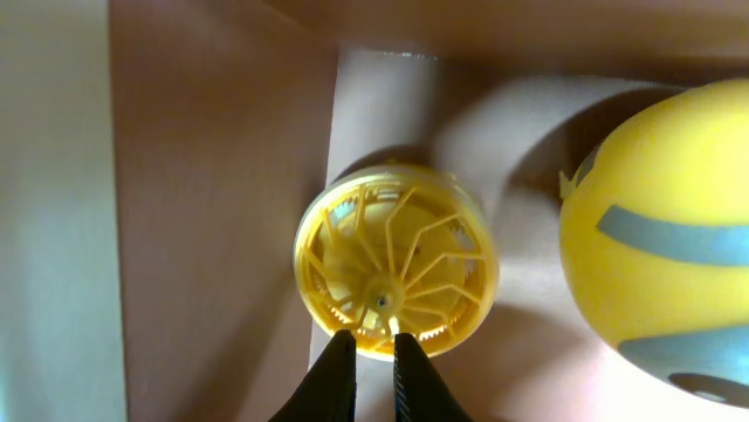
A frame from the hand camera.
Compute the depth of the round toy at [653, 235] in camera coordinates. Answer in millimetres. A rough figure will do. around 68 mm
The round toy at [653, 235], left or right of the fingertips, and how much, in millimetres? A rough figure will do. right 51 mm
What vertical offset, in the gripper frame, lies between the round toy at [653, 235] and the gripper's approach axis, in millimetres? A rough figure will do. up 39 mm
